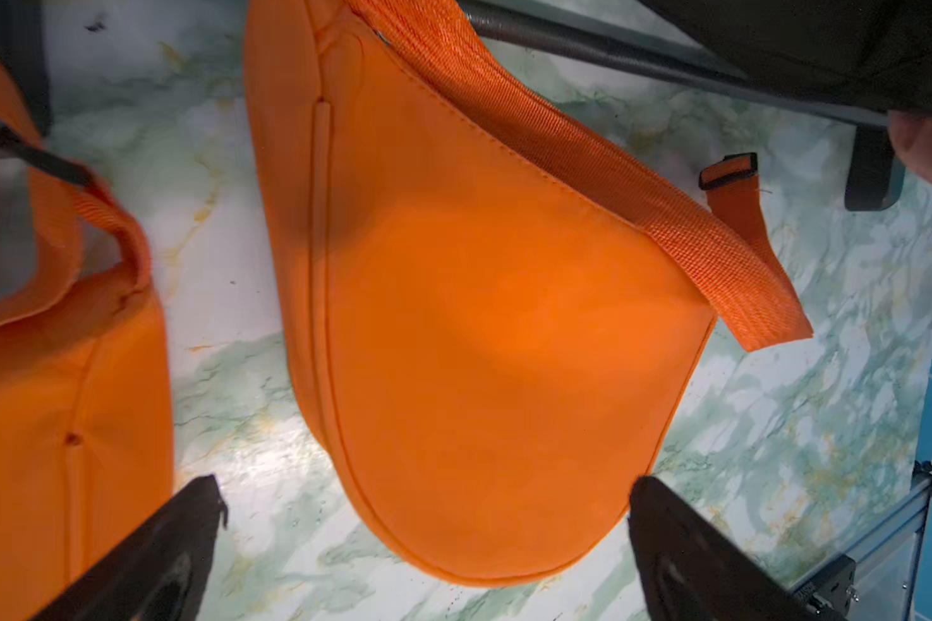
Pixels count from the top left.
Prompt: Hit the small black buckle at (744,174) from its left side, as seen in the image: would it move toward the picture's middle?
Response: no

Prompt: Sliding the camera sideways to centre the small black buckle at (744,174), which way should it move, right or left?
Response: right

